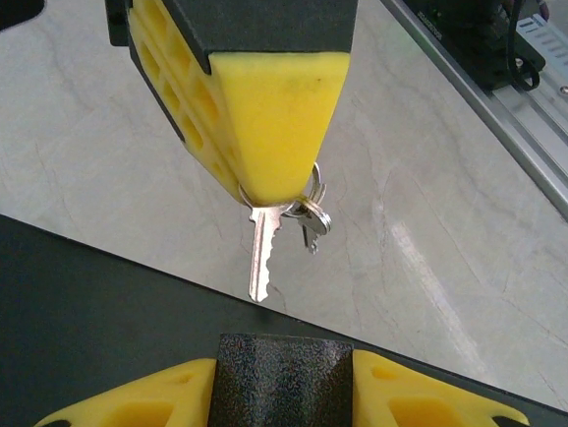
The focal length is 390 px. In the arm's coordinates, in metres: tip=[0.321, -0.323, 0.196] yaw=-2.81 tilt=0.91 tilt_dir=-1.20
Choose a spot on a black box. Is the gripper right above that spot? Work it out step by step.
Black box: at (280, 403)
Going straight down, the gripper lands at: (279, 378)
Offset right in the image ≈ 0.001 m
Offset up in the image ≈ -0.006 m
Image right, in the arm's axes = (cos(yaw), sin(yaw)) = (cos(-2.81), sin(-2.81)) = (-0.946, -0.326)
Image up, in the arm's axes = (-sin(yaw), cos(yaw)) = (0.326, -0.946)
Move = offset right × image right + offset up × image up = 0.001 × (-0.946, -0.326) + (-0.006) × (0.326, -0.946) = (-0.003, 0.005) m
Goal = tip + move = (0.321, -0.323) + (-0.003, 0.005) = (0.318, -0.318) m
Distance to move = √((-0.003)² + 0.005²) = 0.006 m
Lined up (within 0.02 m)? 0.006 < 0.02, so yes
